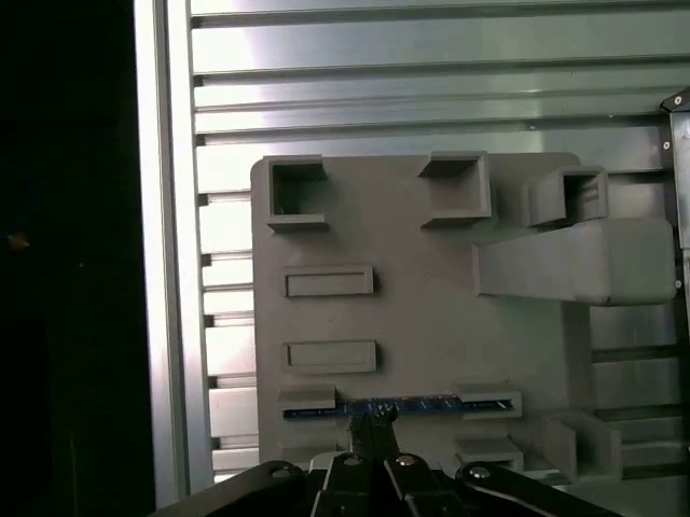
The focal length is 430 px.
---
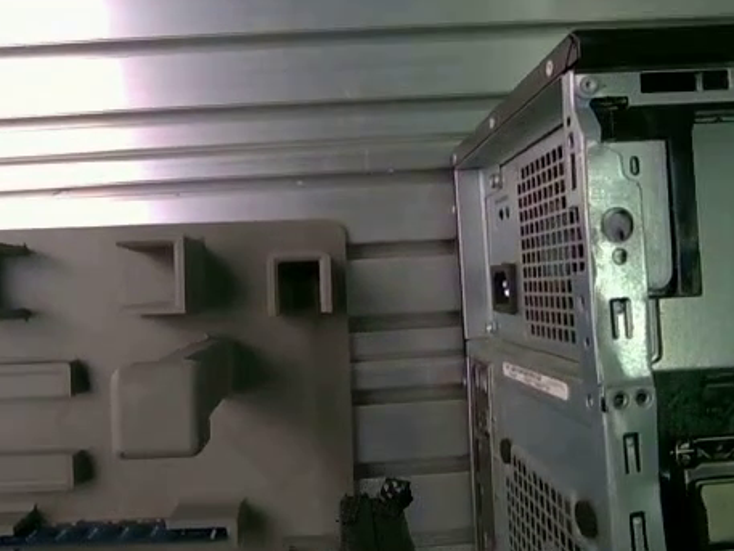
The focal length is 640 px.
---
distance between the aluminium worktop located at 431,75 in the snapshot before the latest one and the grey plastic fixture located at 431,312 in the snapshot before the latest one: 6 inches
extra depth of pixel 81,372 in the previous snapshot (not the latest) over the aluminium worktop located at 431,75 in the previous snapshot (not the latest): 30 inches
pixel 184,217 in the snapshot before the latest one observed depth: 11 inches
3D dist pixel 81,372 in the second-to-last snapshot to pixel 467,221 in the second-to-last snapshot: 44 inches
